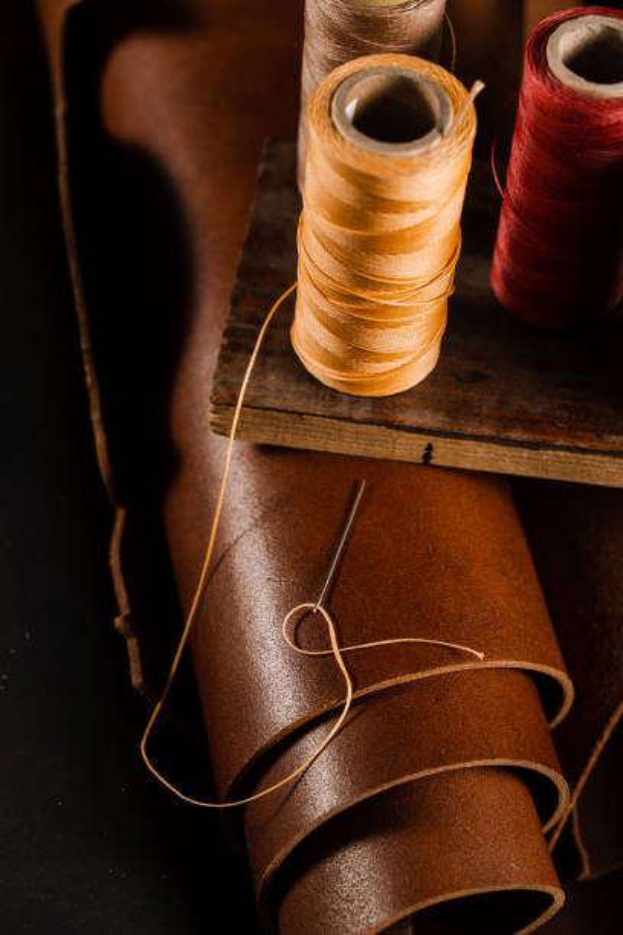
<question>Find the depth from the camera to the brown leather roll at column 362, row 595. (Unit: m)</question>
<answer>about 0.521 m</answer>
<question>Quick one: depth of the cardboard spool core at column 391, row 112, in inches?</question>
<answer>about 19.3 in</answer>
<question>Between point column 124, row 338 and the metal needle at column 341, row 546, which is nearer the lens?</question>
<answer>the metal needle at column 341, row 546</answer>
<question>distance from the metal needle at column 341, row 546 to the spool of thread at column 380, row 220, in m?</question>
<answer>about 0.114 m</answer>
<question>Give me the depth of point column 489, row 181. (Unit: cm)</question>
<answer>about 60.0 cm</answer>
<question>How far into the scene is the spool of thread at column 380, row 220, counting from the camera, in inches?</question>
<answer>about 18.8 in</answer>
